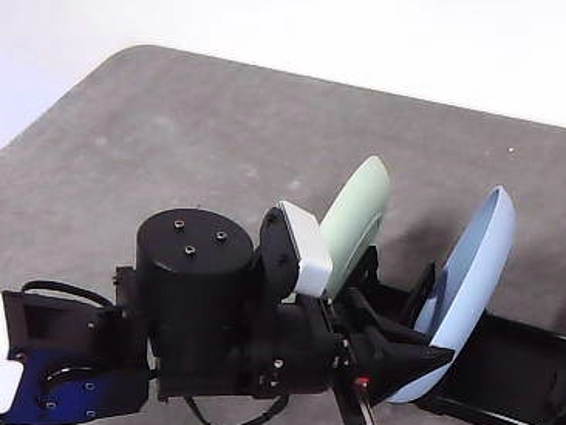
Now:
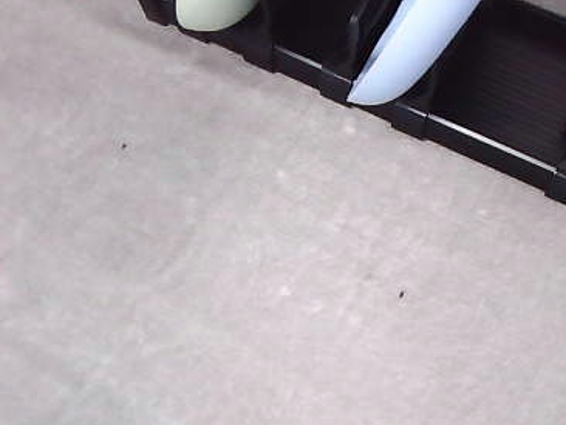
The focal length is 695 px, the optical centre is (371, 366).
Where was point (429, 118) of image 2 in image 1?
[445, 400]
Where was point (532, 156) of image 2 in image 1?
[523, 421]
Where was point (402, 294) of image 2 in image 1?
out of view
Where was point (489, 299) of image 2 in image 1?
out of view
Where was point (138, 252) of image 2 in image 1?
out of view
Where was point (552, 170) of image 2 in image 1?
out of view
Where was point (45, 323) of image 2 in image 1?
out of view
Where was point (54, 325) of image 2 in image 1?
out of view
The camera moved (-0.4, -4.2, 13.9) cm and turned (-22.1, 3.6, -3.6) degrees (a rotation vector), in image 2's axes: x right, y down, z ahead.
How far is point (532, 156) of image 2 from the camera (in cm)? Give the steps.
Match in image 1: (523, 421)
Lens distortion: small
Corrected for the turn = (523, 421) rotated by (22.1, -3.6, 3.6) degrees = (488, 156)
Shift in x = 488 - 532 = -44 px
Pixels from centre = 488 - 371 = 117 px
Depth = (focal length * move right - pixels from centre * move ahead) / shift = (695 * (-0.4) - 117 * 13.9) / (-44) = (-278 - 1626.3) / (-44) = -1904.3 / (-44) = 43.3 cm
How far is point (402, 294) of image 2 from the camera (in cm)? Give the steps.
Match in image 1: out of view, so can't triangulate
Depth ≈ 44.5 cm
